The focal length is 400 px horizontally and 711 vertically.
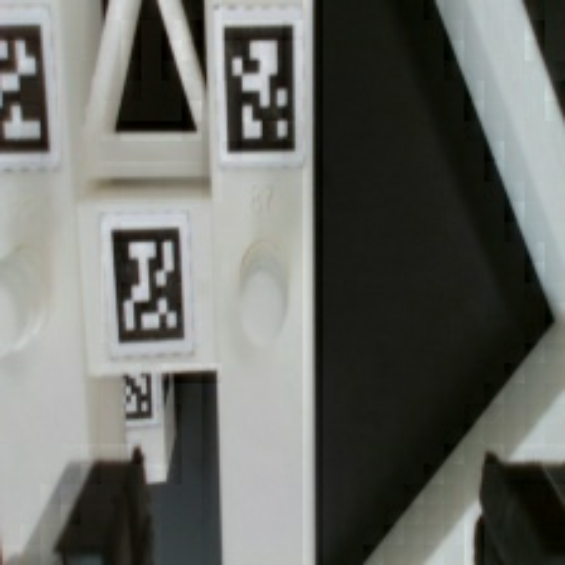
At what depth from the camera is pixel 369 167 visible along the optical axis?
0.703 ft

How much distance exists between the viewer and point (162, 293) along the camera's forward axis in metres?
0.120

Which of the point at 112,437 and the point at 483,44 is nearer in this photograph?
the point at 112,437

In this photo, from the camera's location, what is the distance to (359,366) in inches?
8.99

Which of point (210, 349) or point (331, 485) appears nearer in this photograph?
point (210, 349)

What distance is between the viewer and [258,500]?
0.422ft

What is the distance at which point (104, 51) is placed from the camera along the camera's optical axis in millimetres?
120

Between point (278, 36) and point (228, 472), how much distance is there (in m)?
0.077

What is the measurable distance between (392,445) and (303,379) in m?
0.130

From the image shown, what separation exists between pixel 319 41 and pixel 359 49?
0.021m

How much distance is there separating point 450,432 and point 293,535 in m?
0.140

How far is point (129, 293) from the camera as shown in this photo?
0.120m

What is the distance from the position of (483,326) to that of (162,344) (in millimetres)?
183

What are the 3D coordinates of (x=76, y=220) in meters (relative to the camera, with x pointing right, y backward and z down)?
(-0.061, -0.117, -0.009)

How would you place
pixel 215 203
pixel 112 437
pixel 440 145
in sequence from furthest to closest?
pixel 440 145 > pixel 112 437 > pixel 215 203

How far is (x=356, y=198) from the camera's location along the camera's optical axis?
21.6cm

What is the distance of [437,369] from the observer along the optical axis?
0.230 metres

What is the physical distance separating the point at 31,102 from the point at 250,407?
0.080 metres

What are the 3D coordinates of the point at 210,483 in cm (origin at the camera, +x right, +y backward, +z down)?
(-4.5, -23.5, 6.8)

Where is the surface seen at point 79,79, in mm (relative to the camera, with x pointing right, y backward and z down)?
(-62, -119, -33)

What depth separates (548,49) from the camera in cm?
20.9

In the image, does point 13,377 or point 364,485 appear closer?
point 13,377

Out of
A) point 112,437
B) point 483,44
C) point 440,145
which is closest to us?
point 112,437
